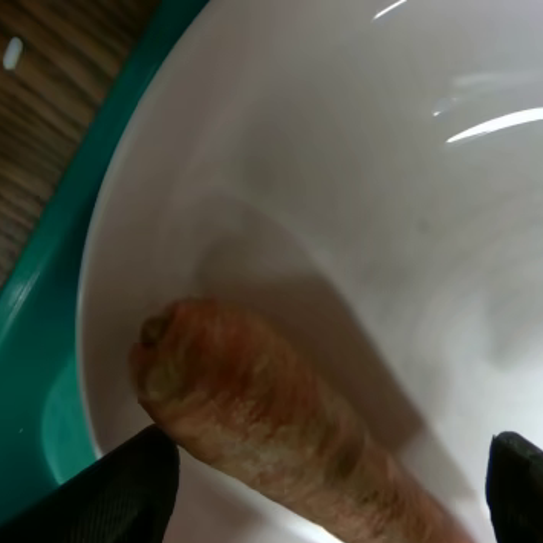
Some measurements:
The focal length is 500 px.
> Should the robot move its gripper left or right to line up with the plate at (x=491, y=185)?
Right.
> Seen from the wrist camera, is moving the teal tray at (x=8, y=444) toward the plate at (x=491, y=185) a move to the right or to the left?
Right.
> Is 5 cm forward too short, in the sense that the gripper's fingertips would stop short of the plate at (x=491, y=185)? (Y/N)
N.
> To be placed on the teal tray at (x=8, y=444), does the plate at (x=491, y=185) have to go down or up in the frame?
Down.
